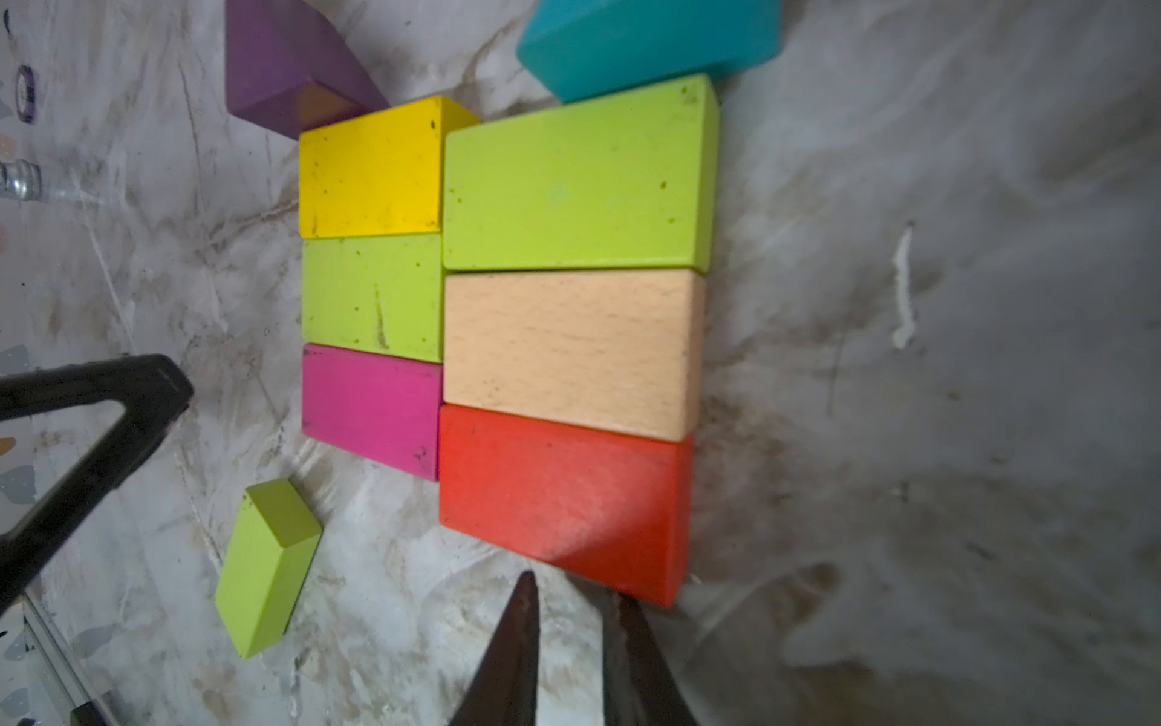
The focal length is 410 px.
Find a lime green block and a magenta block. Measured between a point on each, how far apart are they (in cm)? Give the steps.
Lime green block: pixel (276, 530), depth ≈ 14.4 cm
Magenta block: pixel (372, 399), depth ≈ 11.3 cm
Difference in the image plane ≈ 6.8 cm
Depth difference = 14.4 − 11.3 = 3.1 cm
Total distance = √(difference in the image plane² + depth difference²) = √(6.8² + 3.1²) = 7.5 cm
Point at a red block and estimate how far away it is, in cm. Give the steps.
Pixel: (578, 497)
Edges: (554, 564), (572, 426)
Span in the image = √((572 − 554)² + (564 − 426)²) = 139 px
Actual span ≈ 2.8 cm
Depth = focal length × actual span ÷ span in the image = 410 × 2.8 ÷ 139 = 8.3 cm
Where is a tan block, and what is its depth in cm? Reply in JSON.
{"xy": [578, 349], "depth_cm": 8.2}
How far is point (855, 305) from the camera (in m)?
0.072
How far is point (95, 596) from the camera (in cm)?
29.9
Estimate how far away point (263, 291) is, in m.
0.166
